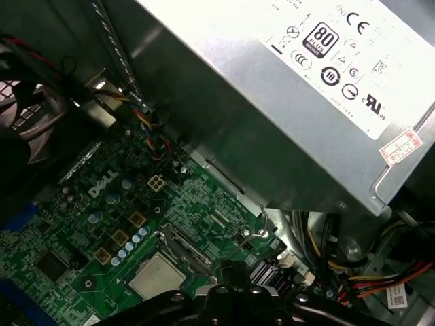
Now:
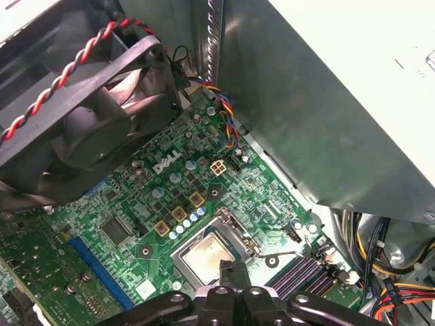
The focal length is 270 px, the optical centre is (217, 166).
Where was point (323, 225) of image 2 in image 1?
[276, 228]
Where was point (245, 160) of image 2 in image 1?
[184, 171]
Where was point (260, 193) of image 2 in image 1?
[205, 204]
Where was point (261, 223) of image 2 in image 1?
[210, 235]
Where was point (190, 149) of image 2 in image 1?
[127, 167]
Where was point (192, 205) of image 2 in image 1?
[134, 226]
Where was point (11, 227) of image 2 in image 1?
out of view
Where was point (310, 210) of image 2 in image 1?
[261, 214]
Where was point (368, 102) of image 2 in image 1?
[248, 92]
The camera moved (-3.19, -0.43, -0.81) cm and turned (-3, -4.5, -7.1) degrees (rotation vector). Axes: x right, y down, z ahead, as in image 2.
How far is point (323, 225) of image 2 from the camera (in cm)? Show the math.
Same point in image 1: (276, 228)
Lens distortion: small
With the camera's turn undone = (276, 228) rotated by (3, 4.5, 7.1) degrees = (290, 223)
Disparity in x = 290 − 323 = -33 px
Pixels from centre = 290 − 217 = 73 px
Depth = (focal length × move right − pixels from centre × move ahead) ÷ disparity = (270 × (-3.19) − 73 × (-0.81)) ÷ (-33) = (-861.3 − (-59.13)) ÷ (-33) = -802.17 ÷ (-33) = 24.3 cm
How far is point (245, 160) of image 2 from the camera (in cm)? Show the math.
Same point in image 1: (184, 171)
Lens distortion: small
With the camera's turn undone = (184, 171) rotated by (3, 4.5, 7.1) degrees = (206, 154)
Disparity in x = 206 − 245 = -39 px
Pixels from centre = 206 − 217 = -11 px
Depth = (focal length × move right − pixels from centre × move ahead) ÷ disparity = (270 × (-3.19) − (-11) × (-0.81)) ÷ (-39) = (-861.3 − 8.91) ÷ (-39) = -870.21 ÷ (-39) = 22.3 cm
